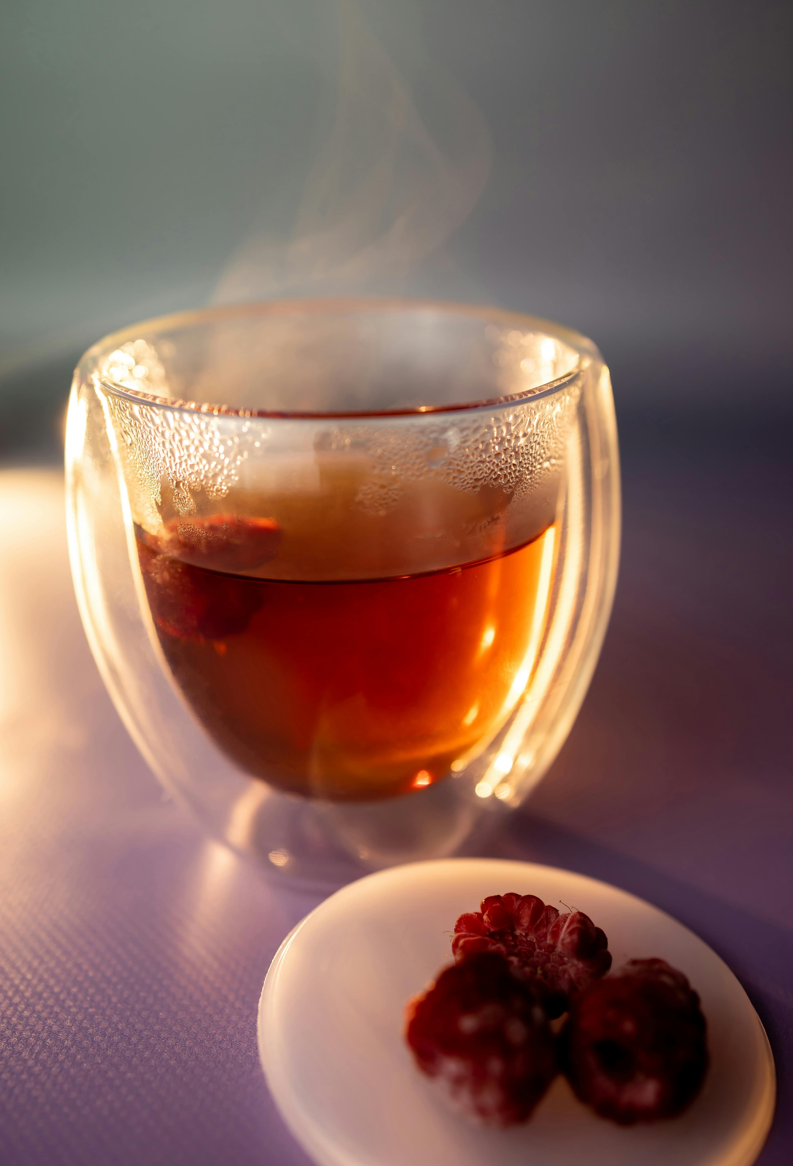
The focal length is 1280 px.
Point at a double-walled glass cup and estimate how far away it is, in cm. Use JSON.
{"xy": [346, 566], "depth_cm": 17.5}
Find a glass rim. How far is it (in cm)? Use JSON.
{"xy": [341, 306], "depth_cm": 21.7}
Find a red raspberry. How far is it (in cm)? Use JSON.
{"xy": [483, 1040], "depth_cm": 14.7}
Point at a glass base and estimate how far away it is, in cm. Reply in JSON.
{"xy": [356, 832], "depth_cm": 21.0}
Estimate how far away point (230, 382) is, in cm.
21.8
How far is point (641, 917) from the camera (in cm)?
18.2
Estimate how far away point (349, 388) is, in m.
0.229
